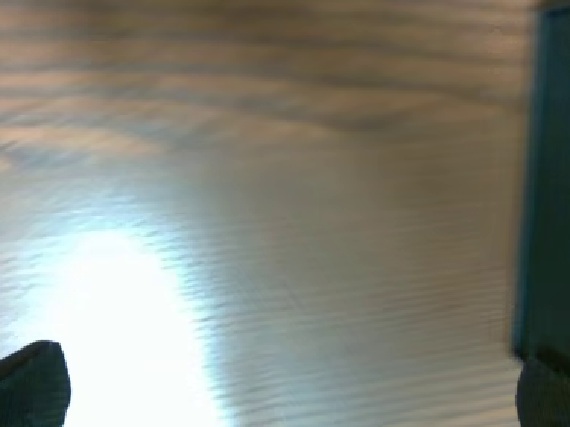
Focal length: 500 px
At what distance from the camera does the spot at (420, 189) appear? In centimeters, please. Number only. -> 23.6
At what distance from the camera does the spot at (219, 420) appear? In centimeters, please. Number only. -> 24.4
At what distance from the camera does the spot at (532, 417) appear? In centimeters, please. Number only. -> 9.1
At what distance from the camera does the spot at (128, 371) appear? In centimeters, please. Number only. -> 22.7
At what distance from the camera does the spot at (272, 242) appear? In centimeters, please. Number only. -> 22.6
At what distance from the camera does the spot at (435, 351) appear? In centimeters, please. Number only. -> 26.4
